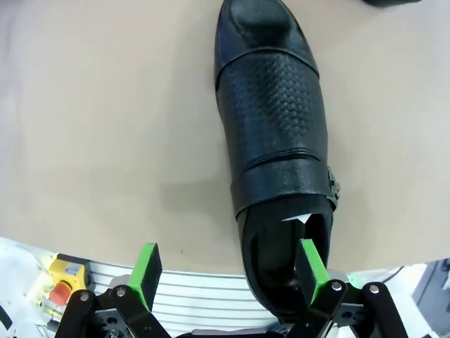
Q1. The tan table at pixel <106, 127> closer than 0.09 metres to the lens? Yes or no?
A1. No.

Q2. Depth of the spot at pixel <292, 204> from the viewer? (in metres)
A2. 0.142 metres.

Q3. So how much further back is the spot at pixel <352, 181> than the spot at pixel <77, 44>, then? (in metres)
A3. 0.047 metres.

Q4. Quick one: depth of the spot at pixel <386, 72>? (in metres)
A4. 0.204 metres.

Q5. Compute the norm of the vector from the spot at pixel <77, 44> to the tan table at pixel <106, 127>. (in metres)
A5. 0.090 metres.

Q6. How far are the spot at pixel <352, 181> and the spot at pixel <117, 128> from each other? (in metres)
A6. 0.238 metres.

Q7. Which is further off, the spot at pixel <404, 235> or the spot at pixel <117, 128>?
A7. The spot at pixel <404, 235>.

